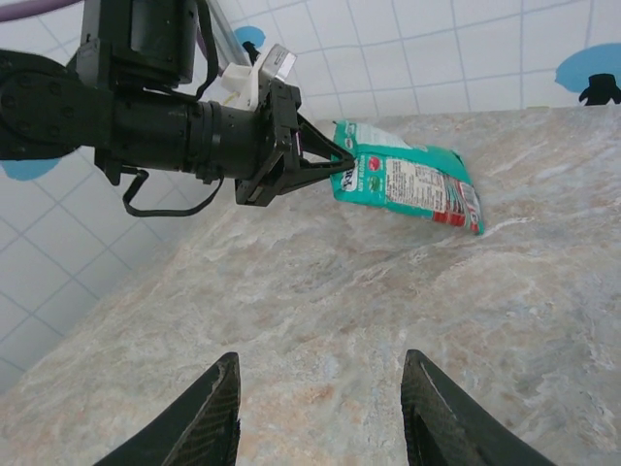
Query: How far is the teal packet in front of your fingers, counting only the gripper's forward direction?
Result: approximately 277 mm
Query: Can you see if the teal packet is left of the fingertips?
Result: no
